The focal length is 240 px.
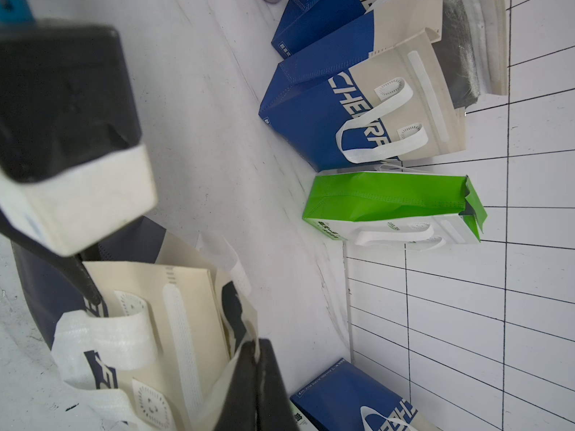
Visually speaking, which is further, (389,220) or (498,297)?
(498,297)

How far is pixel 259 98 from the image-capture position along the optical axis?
45.3 cm

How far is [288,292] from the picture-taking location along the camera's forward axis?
52.4 cm

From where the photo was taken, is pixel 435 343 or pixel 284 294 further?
pixel 435 343

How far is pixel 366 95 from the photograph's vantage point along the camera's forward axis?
348mm

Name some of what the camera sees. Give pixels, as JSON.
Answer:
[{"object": "bag", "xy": [163, 307]}]

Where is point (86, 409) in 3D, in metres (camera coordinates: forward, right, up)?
(0.279, -0.256, -0.231)

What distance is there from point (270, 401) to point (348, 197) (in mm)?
434

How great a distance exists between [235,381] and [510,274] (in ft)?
1.872

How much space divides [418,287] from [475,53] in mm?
419

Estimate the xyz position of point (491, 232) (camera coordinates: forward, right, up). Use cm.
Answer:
(48.6, 35.8, -2.9)

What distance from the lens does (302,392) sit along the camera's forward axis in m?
0.544

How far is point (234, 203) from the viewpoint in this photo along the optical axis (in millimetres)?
423

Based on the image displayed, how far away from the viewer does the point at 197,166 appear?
1.222ft

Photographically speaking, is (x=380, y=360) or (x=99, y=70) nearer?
(x=99, y=70)

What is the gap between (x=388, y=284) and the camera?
2.073 ft

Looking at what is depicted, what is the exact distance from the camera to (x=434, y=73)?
31.2 cm

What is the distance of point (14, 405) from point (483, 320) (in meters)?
0.729
